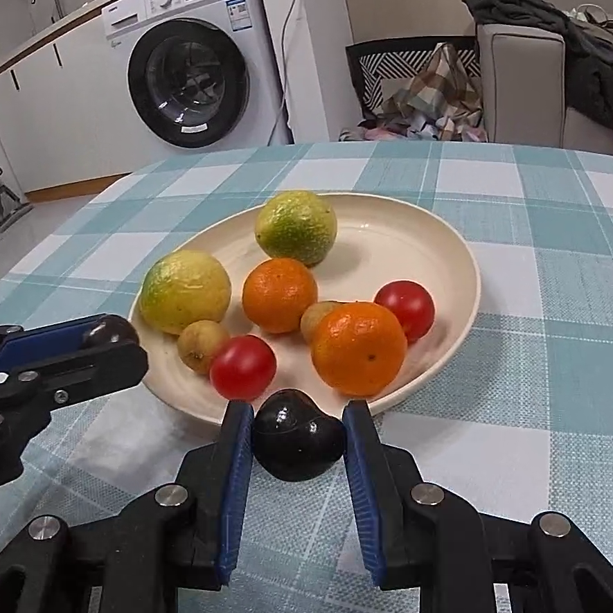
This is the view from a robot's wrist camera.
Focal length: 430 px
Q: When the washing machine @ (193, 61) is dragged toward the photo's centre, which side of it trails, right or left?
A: left
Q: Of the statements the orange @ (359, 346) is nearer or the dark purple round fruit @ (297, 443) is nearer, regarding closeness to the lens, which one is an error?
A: the orange is nearer
